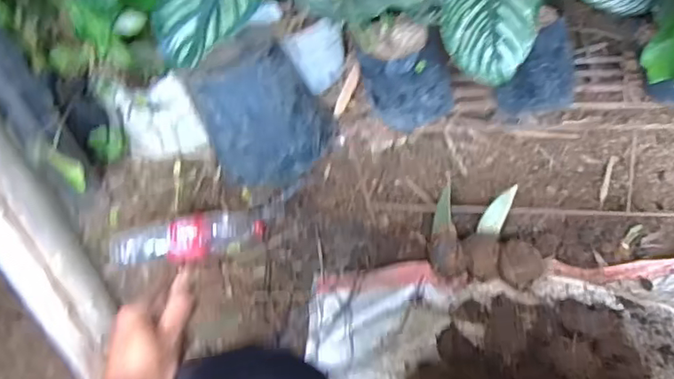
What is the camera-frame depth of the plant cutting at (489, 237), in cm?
106.6
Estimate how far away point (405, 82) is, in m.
0.927
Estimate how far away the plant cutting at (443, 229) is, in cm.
109.6
